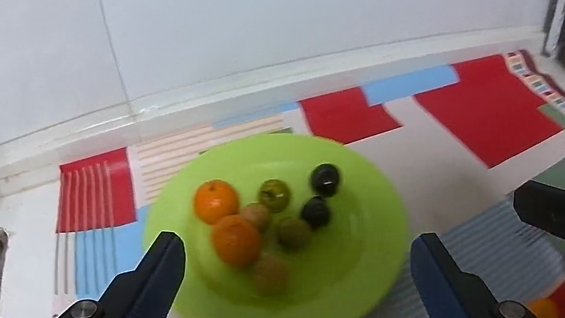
Relative to the round orange fruit near (237,241), the glossy lime-green round plate near (352,262) is on the right in the image.
The glossy lime-green round plate near (352,262) is placed, relative to the large orange near (214,198), to the right in this shot.
Sliding the glossy lime-green round plate near (352,262) over to the large orange near (214,198) would move it in the image in this vertical direction: up.
